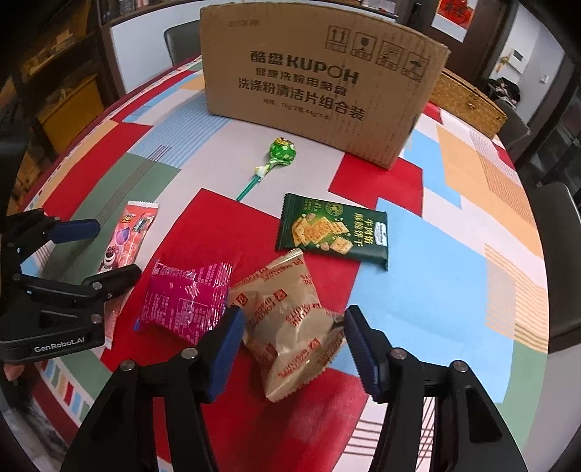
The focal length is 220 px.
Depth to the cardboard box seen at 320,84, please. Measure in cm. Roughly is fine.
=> 16 centimeters
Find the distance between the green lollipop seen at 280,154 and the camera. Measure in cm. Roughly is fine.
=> 19 centimeters
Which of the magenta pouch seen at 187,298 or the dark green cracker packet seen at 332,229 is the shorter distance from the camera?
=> the magenta pouch
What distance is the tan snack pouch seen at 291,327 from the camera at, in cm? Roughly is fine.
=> 11 centimeters
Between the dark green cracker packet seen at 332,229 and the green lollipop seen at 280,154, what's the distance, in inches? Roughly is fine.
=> 3 inches
